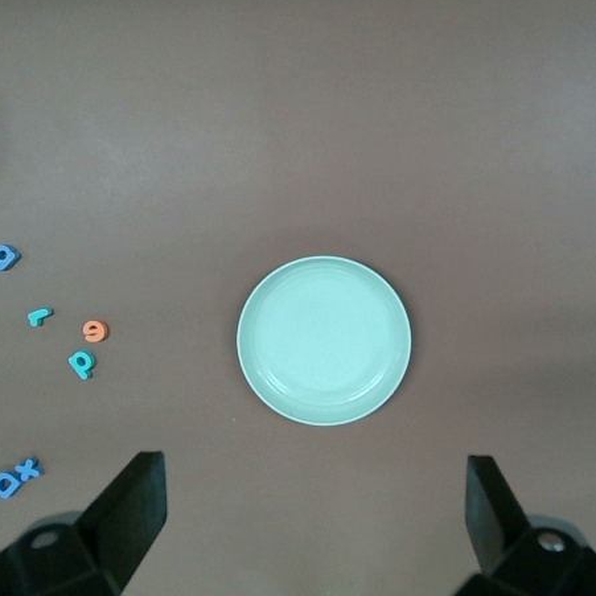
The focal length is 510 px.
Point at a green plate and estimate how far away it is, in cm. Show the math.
Location: (323, 332)
Edge pixels: (238, 340), (410, 340)
Apparent size = 410 - 238 = 172 px
Real size ~ 19.6 cm
Distance from the camera = focal length * real size / apparent size = 510 * 19.6 / 172 = 58.1 cm
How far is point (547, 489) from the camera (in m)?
0.628
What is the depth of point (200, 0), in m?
0.557
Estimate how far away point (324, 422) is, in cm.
59.7
